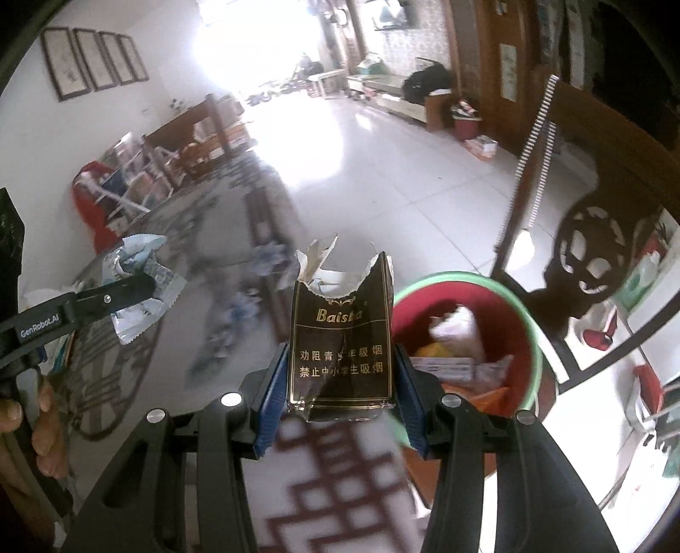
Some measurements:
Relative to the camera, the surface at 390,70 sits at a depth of 93.3 in.
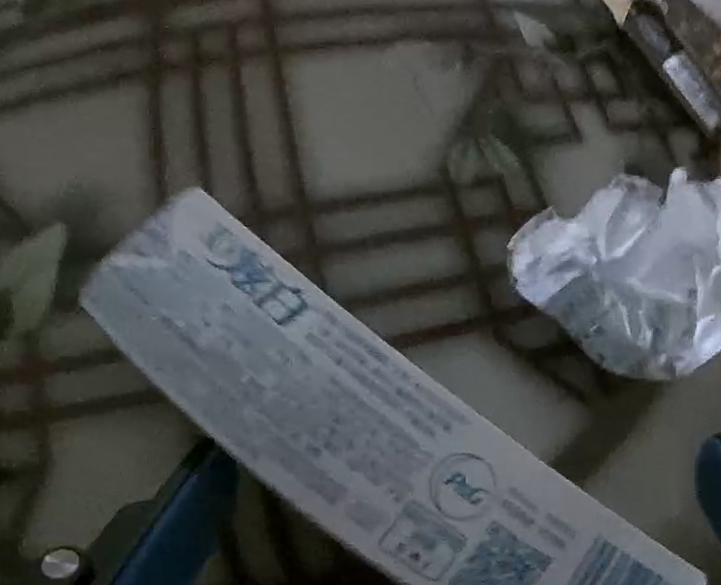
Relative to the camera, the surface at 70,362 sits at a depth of 5.9 in.
